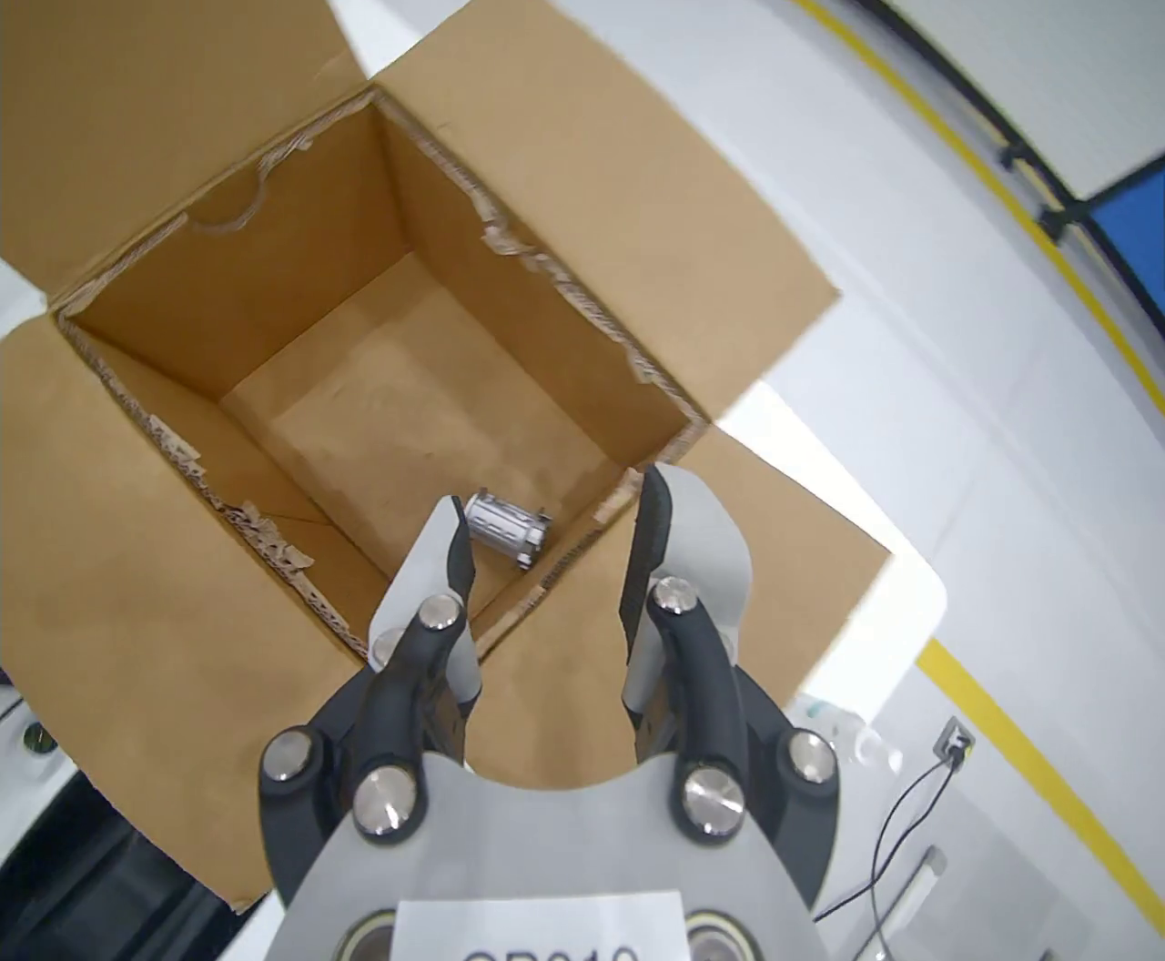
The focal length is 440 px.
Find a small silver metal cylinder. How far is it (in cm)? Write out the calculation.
Pixel: (504, 526)
Opposite edges: (495, 550), (513, 504)
Size in the image = √((513 - 495)² + (550 - 504)²) = 49 px
Physical size ≈ 3.8 cm
Depth = focal length × physical size / size in the image = 440 × 3.8 / 49 = 34.1 cm
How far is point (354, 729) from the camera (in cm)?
7.0
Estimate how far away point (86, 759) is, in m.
0.192
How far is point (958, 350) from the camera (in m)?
1.320
